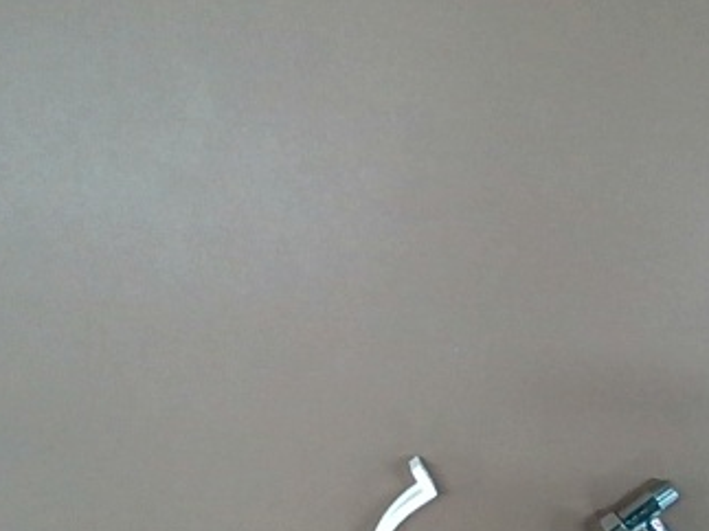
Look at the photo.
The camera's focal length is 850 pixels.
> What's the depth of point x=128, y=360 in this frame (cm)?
62.1 cm.
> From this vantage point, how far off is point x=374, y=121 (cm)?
60.8 cm.
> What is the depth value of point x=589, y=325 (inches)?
23.4 in.
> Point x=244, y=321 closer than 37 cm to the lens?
No.
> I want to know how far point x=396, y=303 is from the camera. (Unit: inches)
23.8 in.
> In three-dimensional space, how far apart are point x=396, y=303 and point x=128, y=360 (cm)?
19.4 cm.
